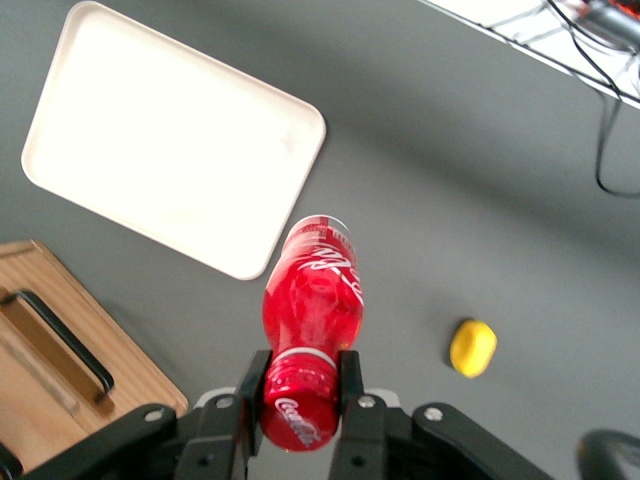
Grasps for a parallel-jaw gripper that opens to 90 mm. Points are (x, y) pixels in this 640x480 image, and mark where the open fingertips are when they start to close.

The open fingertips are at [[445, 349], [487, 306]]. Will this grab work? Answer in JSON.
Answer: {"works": false, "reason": "slips"}

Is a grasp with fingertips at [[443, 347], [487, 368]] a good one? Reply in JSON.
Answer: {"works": true}

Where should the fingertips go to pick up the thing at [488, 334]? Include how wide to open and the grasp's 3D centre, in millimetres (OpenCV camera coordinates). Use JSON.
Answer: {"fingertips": [[453, 371], [496, 330]], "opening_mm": 88, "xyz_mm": [223, 165, 572]}

